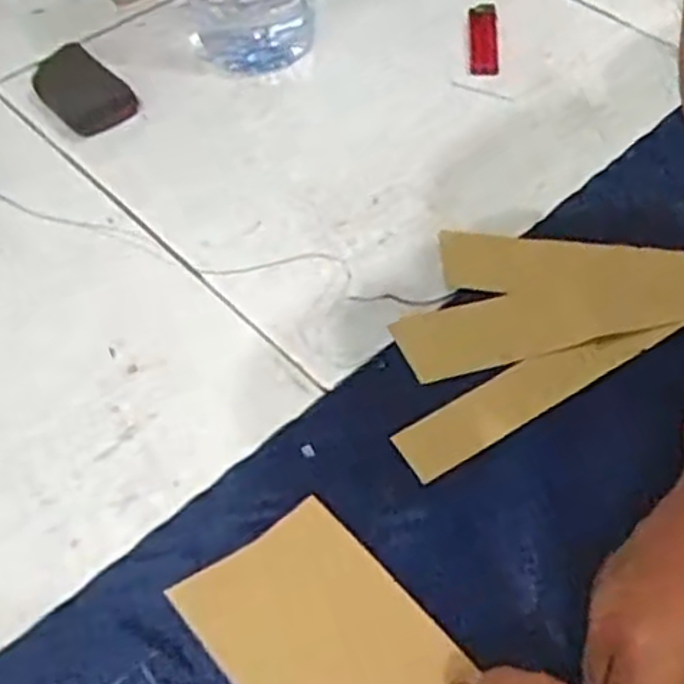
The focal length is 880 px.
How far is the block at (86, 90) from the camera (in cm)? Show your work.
Edge pixels: (46, 57), (121, 125)
True span ≈ 7.5 cm
Span in the image = sqrt((121 - 46)^2 + (125 - 57)^2) = 101 px
Depth = focal length * true span / span in the image = 880 * 7.5 / 101 = 65.3 cm
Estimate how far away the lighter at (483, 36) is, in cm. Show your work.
Edge pixels: (481, 4), (484, 77)
True span ≈ 5.8 cm
Span in the image = sqrt((484 - 481)^2 + (77 - 4)^2) = 73 px
Depth = focal length * true span / span in the image = 880 * 5.8 / 73 = 69.9 cm
